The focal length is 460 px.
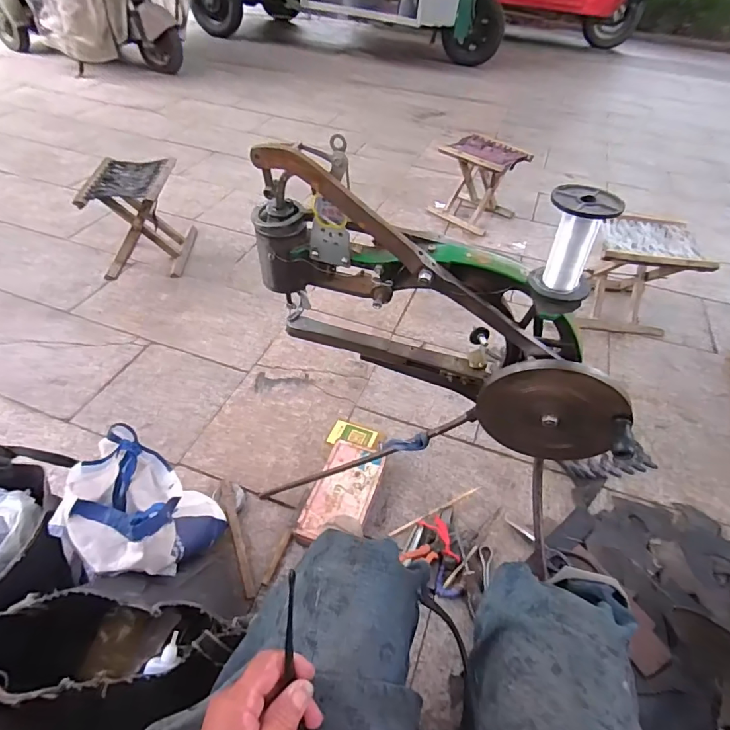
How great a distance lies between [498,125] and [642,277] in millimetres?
1350

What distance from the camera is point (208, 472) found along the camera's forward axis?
0.944 metres

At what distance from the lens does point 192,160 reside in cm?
185.6

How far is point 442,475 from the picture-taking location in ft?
3.156

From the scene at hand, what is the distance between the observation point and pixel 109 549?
61.2 cm

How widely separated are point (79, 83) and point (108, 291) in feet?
5.343

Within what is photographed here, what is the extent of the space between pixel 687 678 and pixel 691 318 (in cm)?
96.6

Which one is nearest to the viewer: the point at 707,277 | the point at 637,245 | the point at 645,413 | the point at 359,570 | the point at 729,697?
the point at 359,570

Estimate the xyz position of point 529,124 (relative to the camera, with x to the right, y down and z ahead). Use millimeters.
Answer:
(799, -1164, 2228)

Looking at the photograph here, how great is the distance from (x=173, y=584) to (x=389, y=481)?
453mm

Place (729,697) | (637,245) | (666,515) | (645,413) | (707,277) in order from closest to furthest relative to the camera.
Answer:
1. (729,697)
2. (666,515)
3. (645,413)
4. (637,245)
5. (707,277)

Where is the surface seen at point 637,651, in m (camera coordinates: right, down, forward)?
(0.425, 0.448, 0.719)

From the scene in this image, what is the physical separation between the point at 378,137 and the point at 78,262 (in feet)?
4.545

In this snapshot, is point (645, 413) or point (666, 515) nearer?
point (666, 515)

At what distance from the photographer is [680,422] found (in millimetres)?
1006

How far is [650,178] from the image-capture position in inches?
70.83

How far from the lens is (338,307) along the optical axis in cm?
132.6

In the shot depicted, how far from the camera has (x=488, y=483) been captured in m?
0.954

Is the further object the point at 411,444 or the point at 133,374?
the point at 133,374

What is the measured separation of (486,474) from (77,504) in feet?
2.403

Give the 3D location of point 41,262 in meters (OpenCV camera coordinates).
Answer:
(-0.953, -0.301, 1.354)

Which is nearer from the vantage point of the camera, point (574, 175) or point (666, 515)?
point (666, 515)

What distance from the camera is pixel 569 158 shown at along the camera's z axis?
1.986 meters
